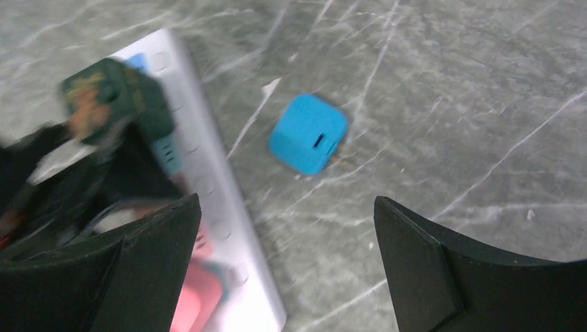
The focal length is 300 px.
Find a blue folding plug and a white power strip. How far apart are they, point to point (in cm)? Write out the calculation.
Blue folding plug: at (306, 136), depth ≈ 27.4 cm
White power strip: at (251, 312), depth ≈ 25.9 cm
Gap across the image ≈ 16.2 cm
Depth gap = 27.4 - 25.9 = 1.5 cm
Distance = √(gap across the image² + depth gap²) = √(16.2² + 1.5²) = 16.3 cm
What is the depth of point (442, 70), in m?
0.28
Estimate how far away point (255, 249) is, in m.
0.27
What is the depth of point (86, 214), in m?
0.15
